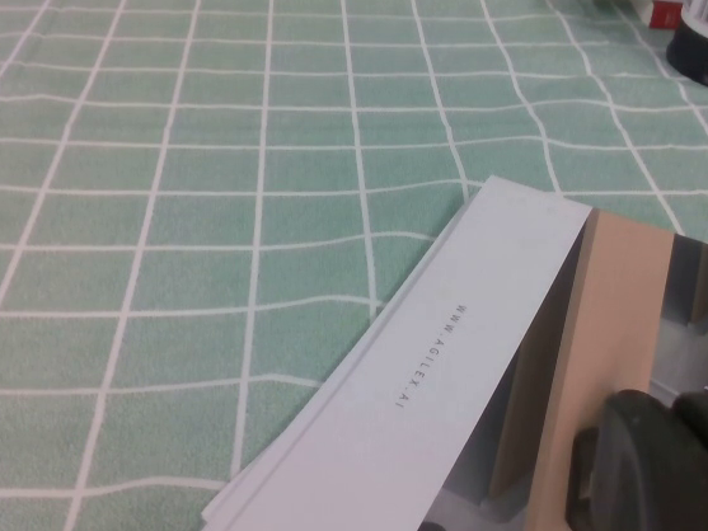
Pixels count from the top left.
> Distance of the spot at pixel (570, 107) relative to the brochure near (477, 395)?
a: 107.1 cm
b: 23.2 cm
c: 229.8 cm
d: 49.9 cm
b: 23.2 cm
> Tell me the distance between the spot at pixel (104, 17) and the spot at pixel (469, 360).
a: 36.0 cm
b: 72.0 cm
a: 36.0 cm
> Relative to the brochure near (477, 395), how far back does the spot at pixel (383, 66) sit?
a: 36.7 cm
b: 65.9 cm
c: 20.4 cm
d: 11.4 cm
c: 20.4 cm
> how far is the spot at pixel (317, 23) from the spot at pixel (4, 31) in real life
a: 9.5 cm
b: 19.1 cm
b: 19.1 cm
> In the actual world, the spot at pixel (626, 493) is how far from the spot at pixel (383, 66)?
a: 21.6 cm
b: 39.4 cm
b: 39.4 cm
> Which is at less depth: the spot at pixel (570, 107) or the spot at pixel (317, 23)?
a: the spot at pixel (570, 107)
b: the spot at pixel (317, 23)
a: the spot at pixel (570, 107)
